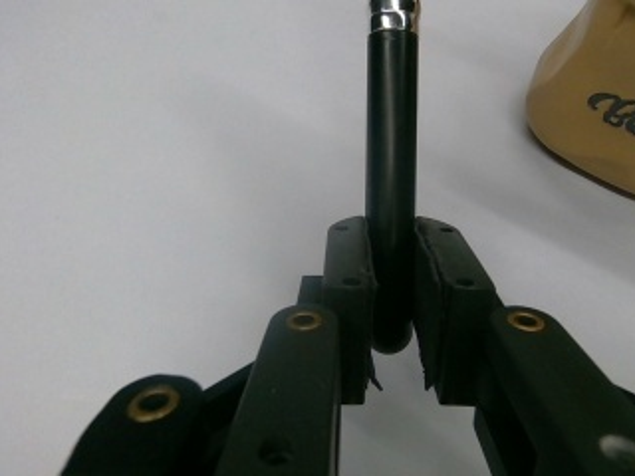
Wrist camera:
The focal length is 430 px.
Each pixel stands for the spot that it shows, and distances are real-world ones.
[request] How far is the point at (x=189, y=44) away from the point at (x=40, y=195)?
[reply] 3.9 inches
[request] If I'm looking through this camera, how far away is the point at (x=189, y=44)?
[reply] 8.4 inches
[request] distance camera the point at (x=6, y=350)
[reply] 5.5 inches
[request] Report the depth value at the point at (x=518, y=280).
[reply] 5.3 inches
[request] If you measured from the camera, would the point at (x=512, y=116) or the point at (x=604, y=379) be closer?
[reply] the point at (x=604, y=379)
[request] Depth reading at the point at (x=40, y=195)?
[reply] 6.8 inches
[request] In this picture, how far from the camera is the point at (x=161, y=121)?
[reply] 7.4 inches
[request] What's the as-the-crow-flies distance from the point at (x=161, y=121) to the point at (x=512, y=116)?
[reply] 5.8 inches
